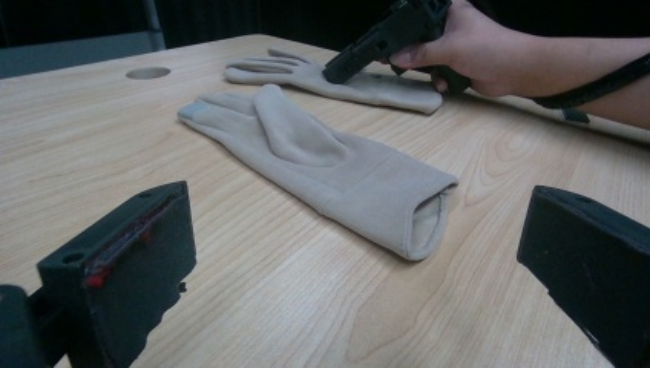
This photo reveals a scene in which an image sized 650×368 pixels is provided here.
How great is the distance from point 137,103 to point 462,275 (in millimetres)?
325

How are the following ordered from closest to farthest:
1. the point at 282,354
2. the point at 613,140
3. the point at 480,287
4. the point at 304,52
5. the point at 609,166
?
the point at 282,354 → the point at 480,287 → the point at 609,166 → the point at 613,140 → the point at 304,52

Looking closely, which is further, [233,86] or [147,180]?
[233,86]

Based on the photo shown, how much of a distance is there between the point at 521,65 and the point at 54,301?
35.5 cm

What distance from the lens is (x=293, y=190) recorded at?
21.8cm

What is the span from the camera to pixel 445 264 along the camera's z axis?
17.2cm

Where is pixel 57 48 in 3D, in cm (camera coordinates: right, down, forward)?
(-81.7, -41.5, 100.7)

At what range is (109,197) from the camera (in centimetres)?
20.6

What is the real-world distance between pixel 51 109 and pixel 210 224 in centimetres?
24.1

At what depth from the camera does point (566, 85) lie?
0.292m

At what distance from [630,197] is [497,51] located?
15.8 cm

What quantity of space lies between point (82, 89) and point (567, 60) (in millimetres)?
471

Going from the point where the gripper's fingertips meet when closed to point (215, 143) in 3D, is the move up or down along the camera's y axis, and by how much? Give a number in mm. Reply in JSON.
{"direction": "up", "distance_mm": 40}

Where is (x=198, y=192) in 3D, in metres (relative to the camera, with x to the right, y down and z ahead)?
(-0.082, 0.005, 0.214)

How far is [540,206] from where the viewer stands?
85 mm

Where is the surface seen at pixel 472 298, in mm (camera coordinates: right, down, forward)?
(69, 53, 156)

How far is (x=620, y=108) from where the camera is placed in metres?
0.279

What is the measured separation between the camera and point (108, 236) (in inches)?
2.47

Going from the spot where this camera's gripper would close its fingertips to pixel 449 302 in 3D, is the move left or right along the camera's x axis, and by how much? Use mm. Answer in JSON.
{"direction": "right", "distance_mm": 48}

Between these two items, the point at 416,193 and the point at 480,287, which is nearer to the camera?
the point at 480,287

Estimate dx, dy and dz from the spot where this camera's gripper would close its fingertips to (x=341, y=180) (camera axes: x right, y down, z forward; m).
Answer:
(0.001, -0.010, 0.118)

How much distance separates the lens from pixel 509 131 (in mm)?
304

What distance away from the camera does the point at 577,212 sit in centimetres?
7.5

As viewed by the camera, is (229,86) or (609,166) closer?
(609,166)

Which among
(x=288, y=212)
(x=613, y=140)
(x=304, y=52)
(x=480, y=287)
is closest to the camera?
(x=480, y=287)

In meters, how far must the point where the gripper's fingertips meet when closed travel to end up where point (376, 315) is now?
0.062

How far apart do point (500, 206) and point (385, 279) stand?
103 mm
